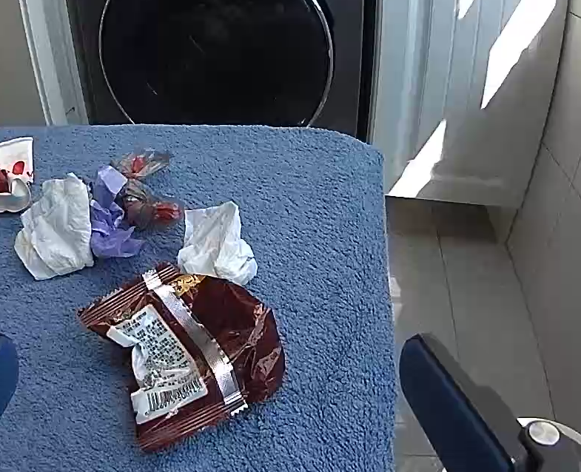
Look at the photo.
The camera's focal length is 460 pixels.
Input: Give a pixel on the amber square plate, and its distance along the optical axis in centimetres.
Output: Not found
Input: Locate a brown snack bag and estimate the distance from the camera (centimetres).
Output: (x=195, y=351), 23.8 centimeters
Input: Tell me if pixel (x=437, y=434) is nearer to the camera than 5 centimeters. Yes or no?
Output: No
